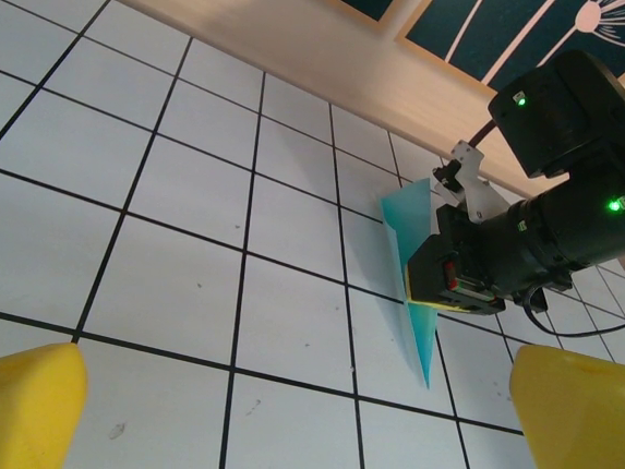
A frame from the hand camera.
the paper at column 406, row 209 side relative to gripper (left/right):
right
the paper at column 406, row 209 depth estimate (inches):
18.0
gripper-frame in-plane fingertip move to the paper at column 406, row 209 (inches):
right by 4.6, down by 5.2
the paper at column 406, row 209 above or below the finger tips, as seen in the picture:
above
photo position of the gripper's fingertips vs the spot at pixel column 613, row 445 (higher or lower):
higher
